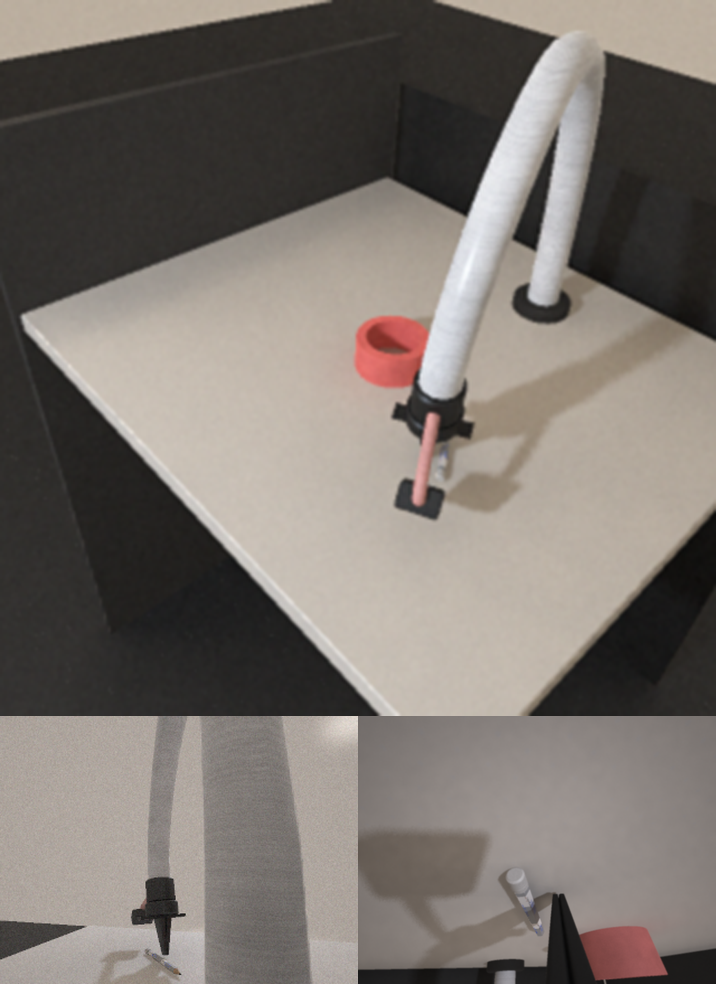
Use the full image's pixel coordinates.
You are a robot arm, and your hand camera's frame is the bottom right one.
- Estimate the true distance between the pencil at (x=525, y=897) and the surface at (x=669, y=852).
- 8 centimeters
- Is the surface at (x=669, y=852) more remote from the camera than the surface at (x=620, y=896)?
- no
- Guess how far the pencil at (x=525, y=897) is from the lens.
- 10 centimeters
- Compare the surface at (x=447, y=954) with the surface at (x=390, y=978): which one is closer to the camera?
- the surface at (x=447, y=954)
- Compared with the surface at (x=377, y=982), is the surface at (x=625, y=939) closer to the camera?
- yes
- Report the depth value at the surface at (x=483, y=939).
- 21 centimeters
